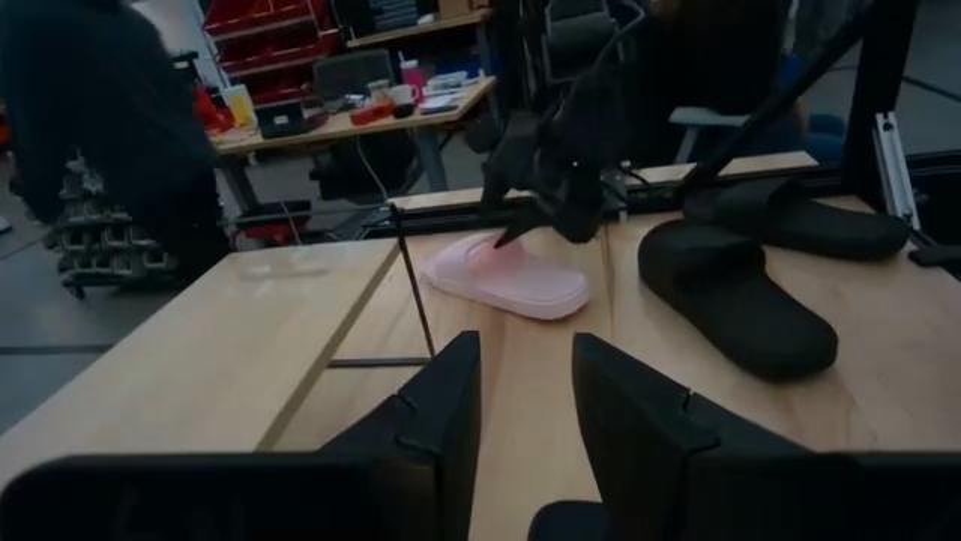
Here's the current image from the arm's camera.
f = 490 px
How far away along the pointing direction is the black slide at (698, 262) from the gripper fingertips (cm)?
37.4cm

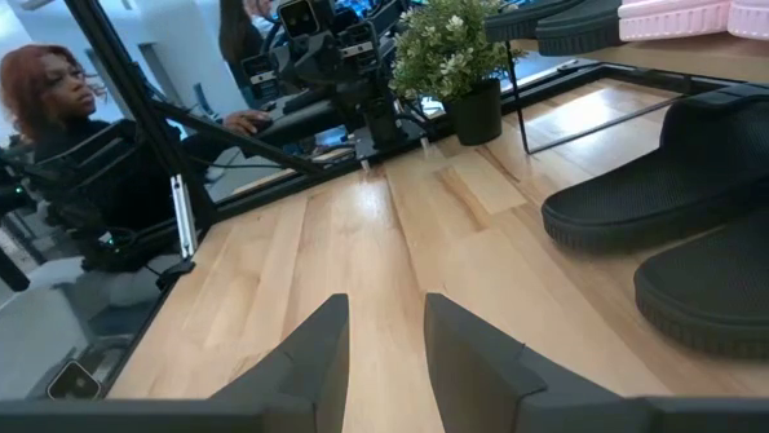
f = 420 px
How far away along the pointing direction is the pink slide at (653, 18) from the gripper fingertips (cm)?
16.7cm

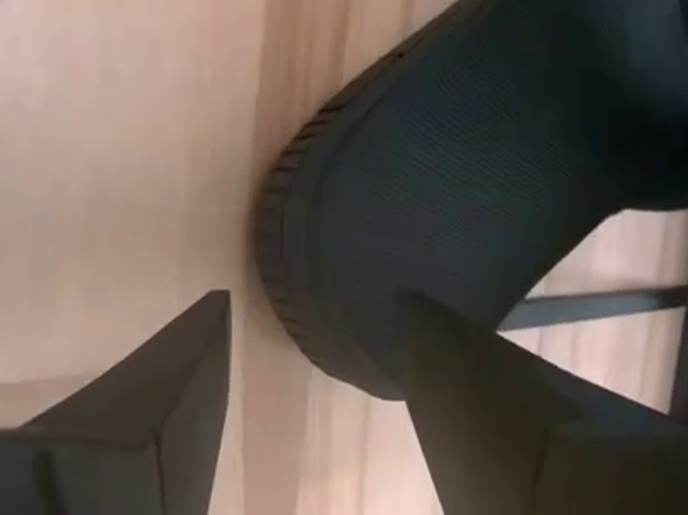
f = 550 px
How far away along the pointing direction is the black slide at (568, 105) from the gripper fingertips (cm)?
9.9cm

